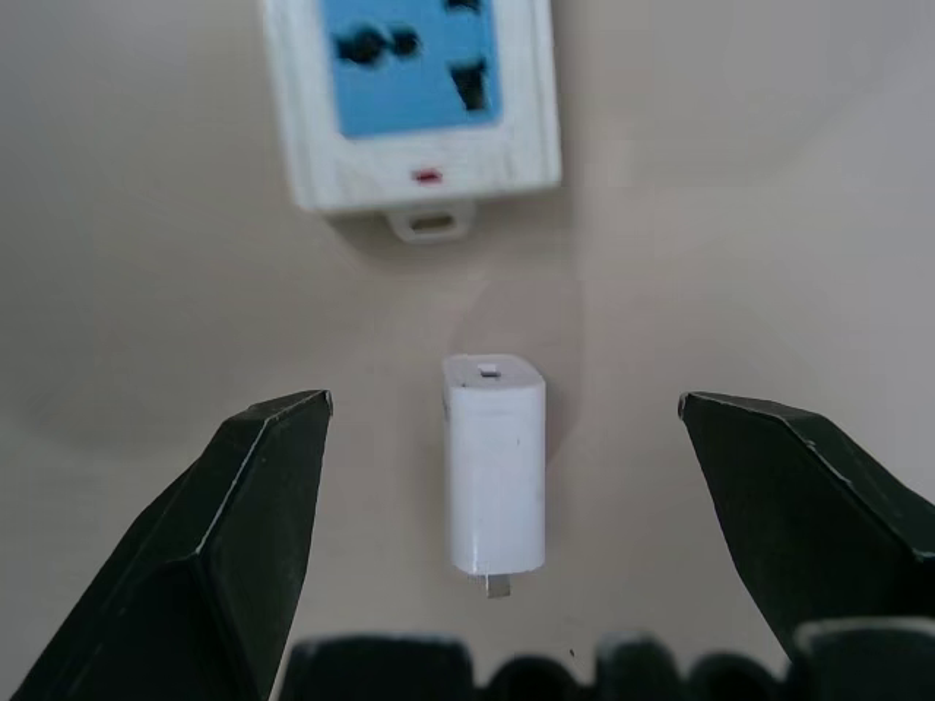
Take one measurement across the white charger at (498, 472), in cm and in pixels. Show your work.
True size: about 2.3 cm
Opposite edges: (448, 474), (544, 471)
Size in the image = sqrt((544 - 448)^2 + (474 - 471)^2) = 96 px
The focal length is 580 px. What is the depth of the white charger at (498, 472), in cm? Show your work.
Distance from the camera = focal length * true size / size in the image = 580 * 2.3 / 96 = 13.9 cm
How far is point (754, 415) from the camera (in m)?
0.082
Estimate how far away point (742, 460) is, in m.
0.085
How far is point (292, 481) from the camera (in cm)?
8.2
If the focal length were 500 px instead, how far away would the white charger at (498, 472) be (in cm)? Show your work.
Distance from the camera = focal length * true size / size in the image = 500 * 2.3 / 96 = 12.0 cm
